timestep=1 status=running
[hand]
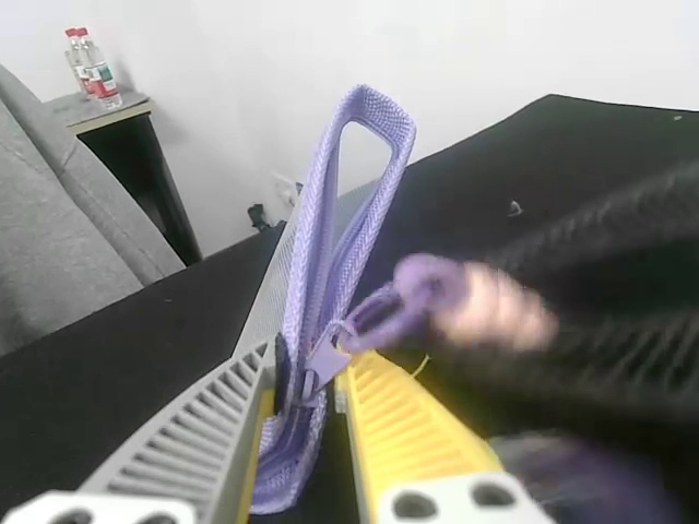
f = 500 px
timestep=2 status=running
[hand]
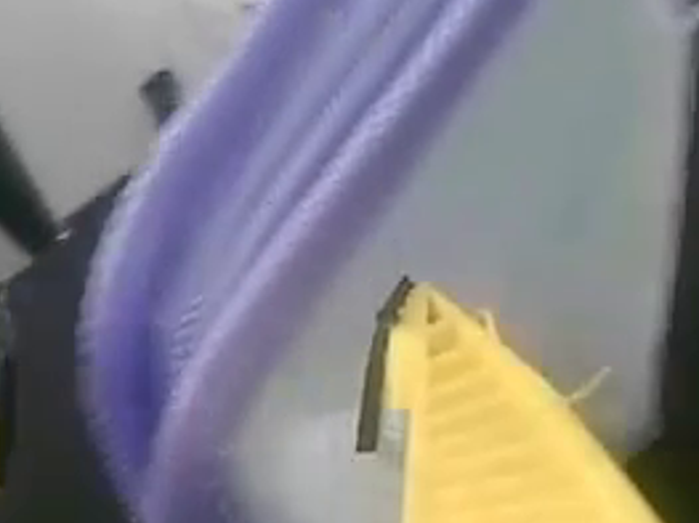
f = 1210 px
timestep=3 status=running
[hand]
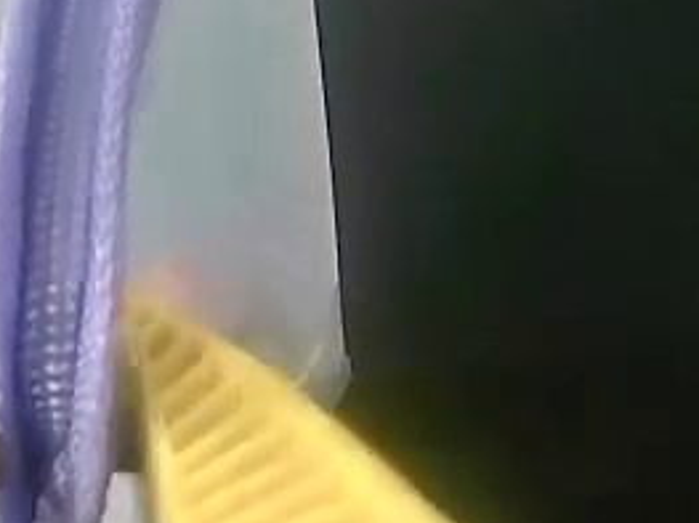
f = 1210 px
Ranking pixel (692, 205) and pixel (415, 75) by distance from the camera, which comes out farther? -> pixel (415, 75)
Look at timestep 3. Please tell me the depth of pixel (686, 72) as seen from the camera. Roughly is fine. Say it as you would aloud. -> forty-one centimetres
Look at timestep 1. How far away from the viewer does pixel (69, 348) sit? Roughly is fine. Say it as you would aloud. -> forty-two centimetres
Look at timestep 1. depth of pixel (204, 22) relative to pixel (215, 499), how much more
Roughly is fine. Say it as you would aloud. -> one hundred twenty-three centimetres
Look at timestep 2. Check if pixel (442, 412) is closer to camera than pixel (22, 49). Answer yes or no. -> yes
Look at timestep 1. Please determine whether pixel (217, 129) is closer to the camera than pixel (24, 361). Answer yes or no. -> no
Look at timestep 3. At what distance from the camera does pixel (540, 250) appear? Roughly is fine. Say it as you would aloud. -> thirty-seven centimetres
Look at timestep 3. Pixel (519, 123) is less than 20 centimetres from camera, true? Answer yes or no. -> no
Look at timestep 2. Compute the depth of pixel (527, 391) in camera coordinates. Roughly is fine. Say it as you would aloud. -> eleven centimetres
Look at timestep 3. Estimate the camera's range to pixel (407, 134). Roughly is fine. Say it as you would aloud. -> forty-four centimetres
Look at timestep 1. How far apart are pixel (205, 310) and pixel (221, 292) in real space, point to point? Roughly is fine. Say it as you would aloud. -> three centimetres
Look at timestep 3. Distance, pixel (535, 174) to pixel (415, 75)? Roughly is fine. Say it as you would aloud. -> nine centimetres
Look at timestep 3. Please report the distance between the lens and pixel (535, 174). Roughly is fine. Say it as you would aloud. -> forty centimetres
